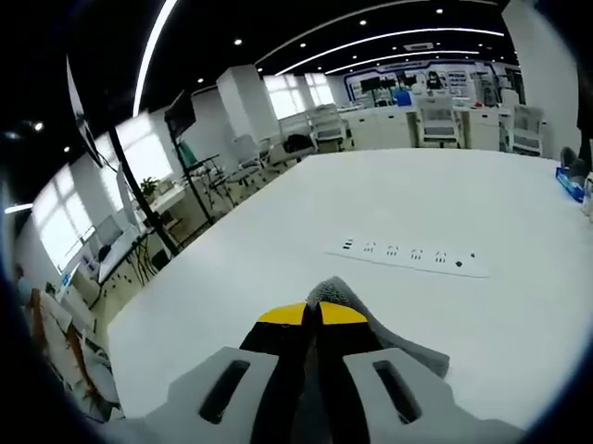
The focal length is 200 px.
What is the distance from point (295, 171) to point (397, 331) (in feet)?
2.50

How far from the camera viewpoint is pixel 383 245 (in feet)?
1.07

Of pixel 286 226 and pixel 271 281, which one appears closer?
pixel 271 281

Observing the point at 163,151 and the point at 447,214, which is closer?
the point at 447,214

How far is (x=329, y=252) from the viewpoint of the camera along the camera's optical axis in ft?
1.17

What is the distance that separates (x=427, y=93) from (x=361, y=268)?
292.1cm

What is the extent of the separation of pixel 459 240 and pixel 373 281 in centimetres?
17.1

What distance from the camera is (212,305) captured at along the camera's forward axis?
316 millimetres

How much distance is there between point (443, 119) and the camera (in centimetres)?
167.4

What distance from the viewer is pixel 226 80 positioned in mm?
3395

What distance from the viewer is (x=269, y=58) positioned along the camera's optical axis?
3750mm

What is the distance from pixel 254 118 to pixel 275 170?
136.4 centimetres

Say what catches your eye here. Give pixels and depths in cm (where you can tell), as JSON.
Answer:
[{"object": "power strip", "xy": [408, 256], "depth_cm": 28.4}, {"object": "towel", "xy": [347, 298]}]

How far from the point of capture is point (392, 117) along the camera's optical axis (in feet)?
6.68

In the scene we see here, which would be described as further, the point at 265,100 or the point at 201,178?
the point at 265,100

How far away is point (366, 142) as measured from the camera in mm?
2409

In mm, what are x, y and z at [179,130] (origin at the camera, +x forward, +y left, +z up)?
(1396, 1161, 783)

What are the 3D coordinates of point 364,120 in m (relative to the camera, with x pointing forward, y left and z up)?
(2.276, -0.751, 1.252)
